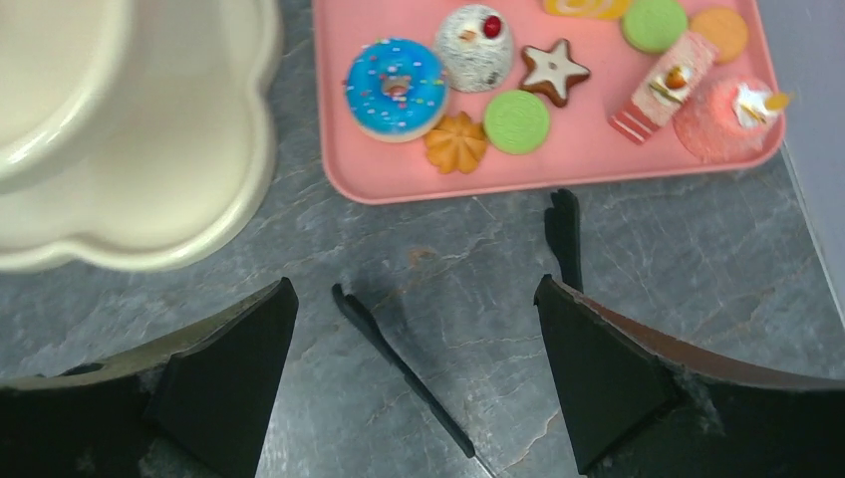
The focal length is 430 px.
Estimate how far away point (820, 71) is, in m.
0.292
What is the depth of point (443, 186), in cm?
28.9
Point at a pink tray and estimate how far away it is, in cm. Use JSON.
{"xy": [383, 173], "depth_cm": 29.0}
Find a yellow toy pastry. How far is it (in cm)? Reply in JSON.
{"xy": [455, 139], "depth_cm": 28.0}
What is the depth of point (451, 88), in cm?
30.0
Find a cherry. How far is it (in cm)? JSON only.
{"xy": [494, 22], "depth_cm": 26.7}
